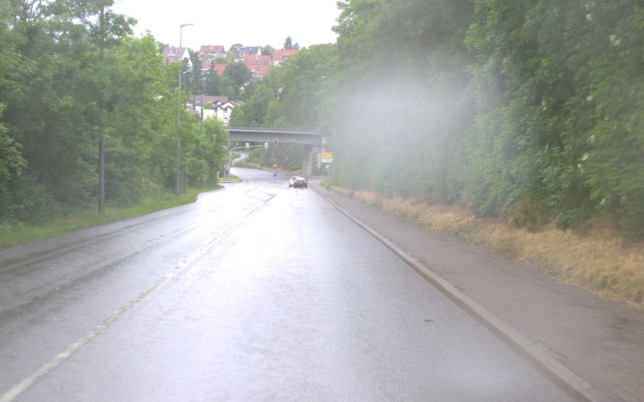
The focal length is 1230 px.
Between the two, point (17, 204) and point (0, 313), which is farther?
point (17, 204)

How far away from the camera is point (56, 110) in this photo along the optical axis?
113ft

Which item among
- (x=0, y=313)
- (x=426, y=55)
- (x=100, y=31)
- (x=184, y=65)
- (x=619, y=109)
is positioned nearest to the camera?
(x=0, y=313)

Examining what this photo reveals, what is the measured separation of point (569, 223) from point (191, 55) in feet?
165

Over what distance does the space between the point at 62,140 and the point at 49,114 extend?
6.17m

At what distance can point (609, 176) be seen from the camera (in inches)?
752

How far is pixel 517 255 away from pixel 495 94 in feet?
31.3

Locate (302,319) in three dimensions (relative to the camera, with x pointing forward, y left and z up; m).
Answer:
(13.42, 0.22, -1.28)

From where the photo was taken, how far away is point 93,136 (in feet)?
135

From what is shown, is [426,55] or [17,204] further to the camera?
[426,55]

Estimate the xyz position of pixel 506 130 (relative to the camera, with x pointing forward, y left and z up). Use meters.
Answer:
(32.07, -4.78, 1.82)

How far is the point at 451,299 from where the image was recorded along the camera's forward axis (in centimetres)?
1508

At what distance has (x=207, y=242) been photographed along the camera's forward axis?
27.1 meters

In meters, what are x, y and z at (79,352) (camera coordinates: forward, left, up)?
(10.64, 2.09, -1.30)

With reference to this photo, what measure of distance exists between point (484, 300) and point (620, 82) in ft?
20.8

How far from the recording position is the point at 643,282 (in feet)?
52.3

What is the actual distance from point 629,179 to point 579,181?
3444 mm

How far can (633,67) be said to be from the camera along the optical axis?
19996 millimetres

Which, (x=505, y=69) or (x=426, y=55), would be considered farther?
(x=426, y=55)

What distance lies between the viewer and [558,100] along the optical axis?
84.8ft

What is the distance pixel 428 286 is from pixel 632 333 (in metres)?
4.97

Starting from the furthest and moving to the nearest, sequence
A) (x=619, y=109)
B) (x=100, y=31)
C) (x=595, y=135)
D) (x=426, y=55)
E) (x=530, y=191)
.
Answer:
(x=426, y=55) > (x=100, y=31) > (x=530, y=191) > (x=595, y=135) > (x=619, y=109)

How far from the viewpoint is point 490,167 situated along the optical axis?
32009mm
